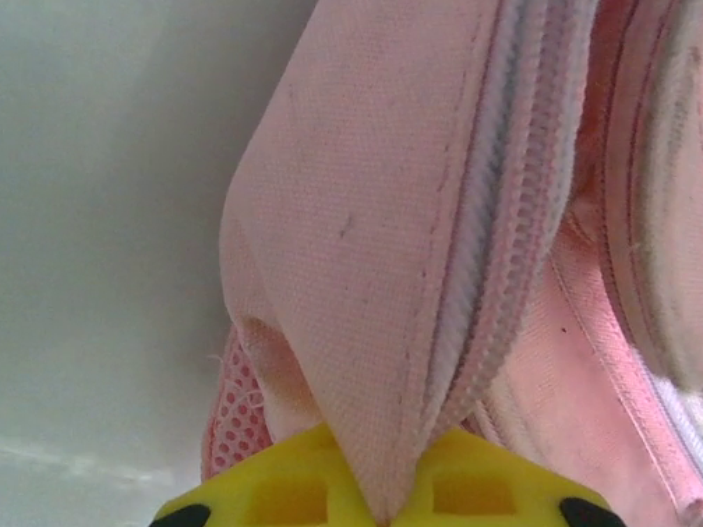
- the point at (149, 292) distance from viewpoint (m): 0.131
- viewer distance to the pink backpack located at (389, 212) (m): 0.072
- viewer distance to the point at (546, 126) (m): 0.066
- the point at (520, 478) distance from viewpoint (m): 0.069
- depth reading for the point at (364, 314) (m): 0.073
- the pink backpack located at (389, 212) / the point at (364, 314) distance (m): 0.014
